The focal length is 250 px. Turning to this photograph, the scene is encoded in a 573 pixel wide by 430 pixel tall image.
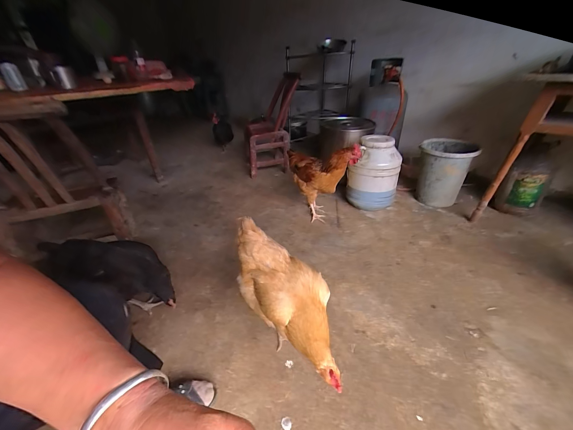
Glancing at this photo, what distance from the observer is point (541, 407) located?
56.9 centimetres

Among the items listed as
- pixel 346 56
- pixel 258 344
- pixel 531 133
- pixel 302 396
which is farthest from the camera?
pixel 346 56

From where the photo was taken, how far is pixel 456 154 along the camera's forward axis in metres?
1.17

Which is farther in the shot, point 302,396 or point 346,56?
point 346,56

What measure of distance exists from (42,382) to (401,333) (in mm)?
790

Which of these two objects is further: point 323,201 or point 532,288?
point 323,201

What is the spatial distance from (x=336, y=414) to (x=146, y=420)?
0.56m

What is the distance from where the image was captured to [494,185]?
1.07 m

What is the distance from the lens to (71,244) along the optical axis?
719mm

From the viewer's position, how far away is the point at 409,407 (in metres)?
0.58

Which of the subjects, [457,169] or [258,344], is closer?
[258,344]

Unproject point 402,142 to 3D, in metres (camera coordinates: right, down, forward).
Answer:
(0.849, -0.528, 1.854)

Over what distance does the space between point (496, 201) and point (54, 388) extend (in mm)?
1645

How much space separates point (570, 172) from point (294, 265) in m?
1.46

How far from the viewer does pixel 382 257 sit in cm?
102.0

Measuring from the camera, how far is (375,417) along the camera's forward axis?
572mm

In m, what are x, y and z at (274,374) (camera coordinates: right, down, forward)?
(-0.032, 0.415, 0.658)

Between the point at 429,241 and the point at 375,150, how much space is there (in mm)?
478

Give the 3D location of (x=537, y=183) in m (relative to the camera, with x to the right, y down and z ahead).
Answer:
(1.104, -0.141, 1.115)

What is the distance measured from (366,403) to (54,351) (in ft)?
2.09

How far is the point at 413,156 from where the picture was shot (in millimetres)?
1779

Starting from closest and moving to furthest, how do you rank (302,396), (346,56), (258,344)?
(302,396) → (258,344) → (346,56)

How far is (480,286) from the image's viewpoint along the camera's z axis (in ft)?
2.85
